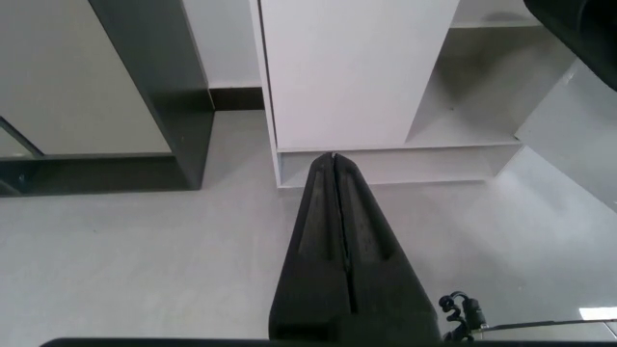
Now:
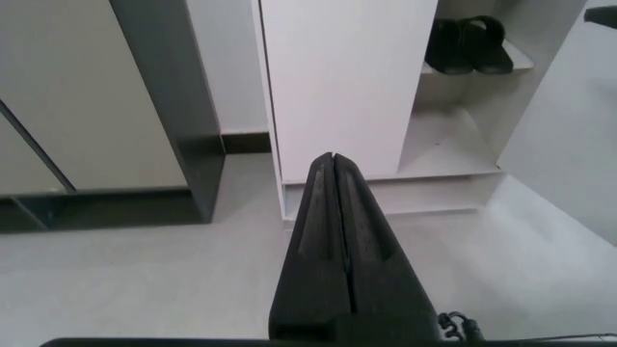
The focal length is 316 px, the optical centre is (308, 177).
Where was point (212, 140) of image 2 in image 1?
[199, 94]
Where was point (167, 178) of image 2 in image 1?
[148, 146]
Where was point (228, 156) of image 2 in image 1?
[217, 113]
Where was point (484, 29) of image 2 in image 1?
out of view
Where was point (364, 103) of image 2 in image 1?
[377, 65]
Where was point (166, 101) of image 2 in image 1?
[138, 56]
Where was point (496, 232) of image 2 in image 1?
[504, 206]
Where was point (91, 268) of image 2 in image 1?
[72, 237]
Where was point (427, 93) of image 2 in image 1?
[444, 46]
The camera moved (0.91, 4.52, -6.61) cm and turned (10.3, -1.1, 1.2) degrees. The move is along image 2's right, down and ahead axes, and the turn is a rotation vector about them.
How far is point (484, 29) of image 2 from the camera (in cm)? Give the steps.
In image 1: out of view, so can't triangulate
Depth by eye ~ 59.5 cm
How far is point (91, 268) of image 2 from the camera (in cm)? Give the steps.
In image 1: (72, 237)
Lens distortion: small
With the camera's turn undone = (72, 237) rotated by (-10.3, 1.1, -1.2) degrees = (71, 302)
Disparity in y = 302 - 268 = 34 px
Pixels from centre = 302 - 177 = 125 px
Depth = (focal length * move down - pixels from centre * move ahead) / disparity = (316 * 4.52 - 125 * (-6.61)) / 34 = (1428.32 - (-826.25)) / 34 = 2254.57 / 34 = 66.3 cm
